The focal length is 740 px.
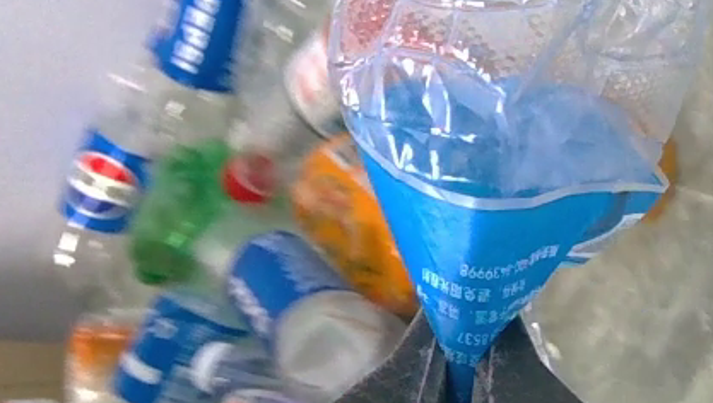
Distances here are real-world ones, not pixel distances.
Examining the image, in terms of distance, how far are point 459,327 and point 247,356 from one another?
0.35 meters

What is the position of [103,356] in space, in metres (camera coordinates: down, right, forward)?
(0.108, -0.171, 0.553)

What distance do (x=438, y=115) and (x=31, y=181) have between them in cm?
62.8

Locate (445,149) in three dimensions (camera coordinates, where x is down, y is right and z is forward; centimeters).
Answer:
(-0.7, 1.3, 10.4)

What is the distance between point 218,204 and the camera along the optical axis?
48.1 cm

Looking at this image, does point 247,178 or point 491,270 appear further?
point 247,178

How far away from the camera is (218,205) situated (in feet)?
1.58

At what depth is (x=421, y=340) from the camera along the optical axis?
0.12 m

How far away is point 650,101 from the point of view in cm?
10.5

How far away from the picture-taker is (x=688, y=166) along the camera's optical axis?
0.930 feet

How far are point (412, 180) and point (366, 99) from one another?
1.5 cm

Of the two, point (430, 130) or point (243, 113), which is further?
point (243, 113)

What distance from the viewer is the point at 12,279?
722 mm

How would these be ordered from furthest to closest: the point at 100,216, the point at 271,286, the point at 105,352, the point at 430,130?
the point at 100,216 → the point at 105,352 → the point at 271,286 → the point at 430,130

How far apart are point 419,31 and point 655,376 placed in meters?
0.23

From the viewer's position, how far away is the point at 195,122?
56.4cm

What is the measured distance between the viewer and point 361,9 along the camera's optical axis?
4.62 inches

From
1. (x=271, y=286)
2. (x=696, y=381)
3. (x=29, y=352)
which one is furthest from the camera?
(x=29, y=352)

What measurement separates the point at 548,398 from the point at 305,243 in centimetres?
32.7

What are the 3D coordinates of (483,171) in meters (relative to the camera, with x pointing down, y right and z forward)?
(-0.004, 0.018, 0.101)

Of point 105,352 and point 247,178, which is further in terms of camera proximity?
point 105,352

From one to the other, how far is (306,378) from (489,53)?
25.4 centimetres

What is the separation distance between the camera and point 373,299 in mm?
366
